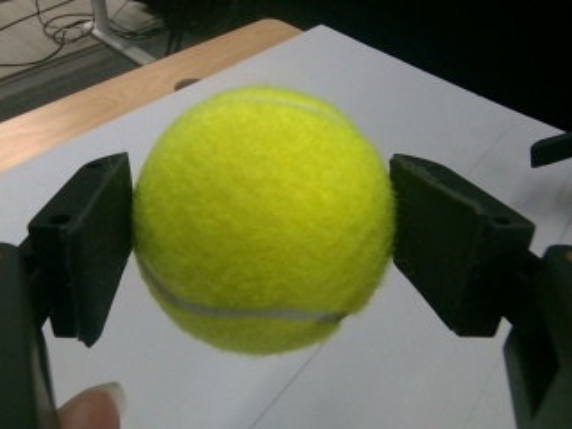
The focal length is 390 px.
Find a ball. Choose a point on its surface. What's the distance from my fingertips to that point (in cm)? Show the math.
Where the fingertips would meet: at (251, 197), depth ≈ 10.8 cm
Ball: at (261, 218), depth ≈ 6.6 cm
Ahead = object depth - fingertip depth = 6.6 - 10.8 = -4.2 cm
Right of the fingertips ≈ 0.0 cm
Down from the fingertips ≈ 0.5 cm
Distance = sqrt(ahead^2 + right^2 + down^2) = sqrt((-4.2)^2 + 0.0^2 + 0.5^2) = 4.2 cm
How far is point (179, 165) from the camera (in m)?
0.073
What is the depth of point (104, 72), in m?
1.786
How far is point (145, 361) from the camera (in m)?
0.244
